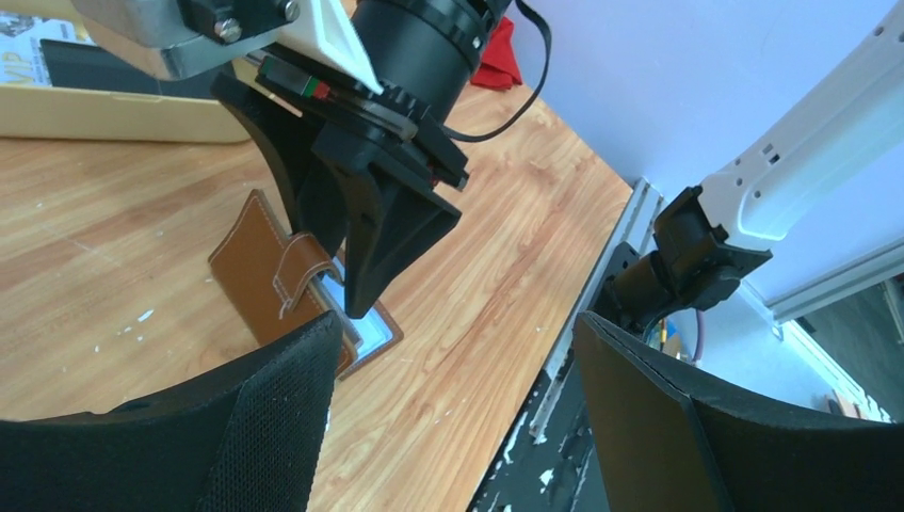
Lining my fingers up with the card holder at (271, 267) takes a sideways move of 0.099 m to the left.
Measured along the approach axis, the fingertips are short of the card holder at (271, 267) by 0.068 m.
